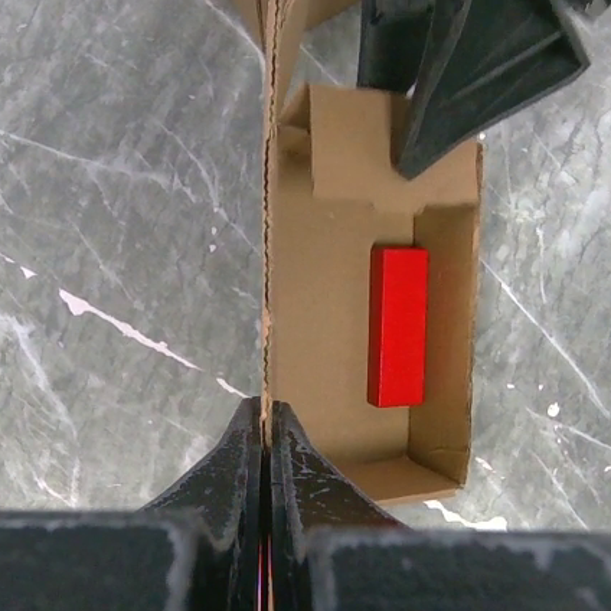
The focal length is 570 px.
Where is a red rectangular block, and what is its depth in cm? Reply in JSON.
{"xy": [398, 301], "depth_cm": 30.5}
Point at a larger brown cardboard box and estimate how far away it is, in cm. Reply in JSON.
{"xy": [319, 265], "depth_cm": 30.7}
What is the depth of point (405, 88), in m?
0.271
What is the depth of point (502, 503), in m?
0.332
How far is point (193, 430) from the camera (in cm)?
34.3
